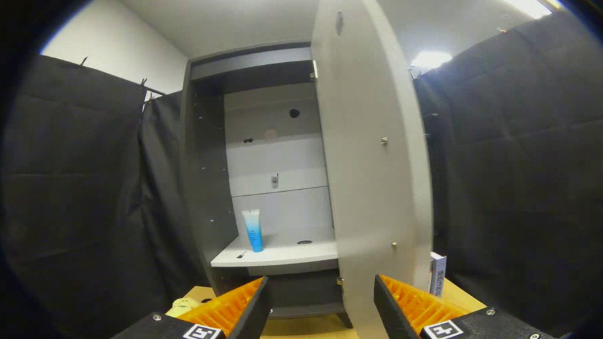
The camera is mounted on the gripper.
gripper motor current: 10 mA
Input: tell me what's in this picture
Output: an open cabinet with a blue and white tube on its shelf, dark curtains on both sides, and orange gripper fingers at the bottom of the view.
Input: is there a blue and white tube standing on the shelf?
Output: yes, there is
Input: Which is the more distant of the small white box at (438, 273) and the grey cabinet at (206, 157)?
Output: The grey cabinet.
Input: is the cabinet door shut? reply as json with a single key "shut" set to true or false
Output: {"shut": false}
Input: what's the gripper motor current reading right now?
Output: the gripper motor current is 10 mA.
Input: What depth does the camera see the point at (495, 156) at? Give it in centimetres. Roughly is fine.
Output: Around 68cm.
